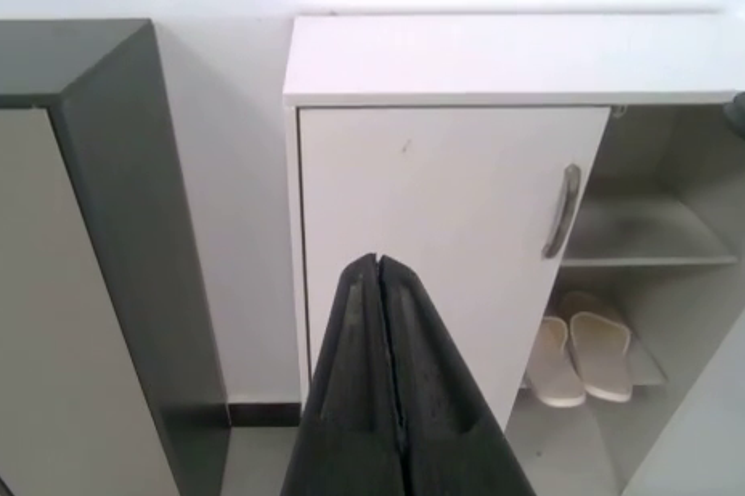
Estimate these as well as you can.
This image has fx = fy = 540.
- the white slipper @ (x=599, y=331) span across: 4 in
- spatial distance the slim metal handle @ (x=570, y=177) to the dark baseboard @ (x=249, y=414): 32 in
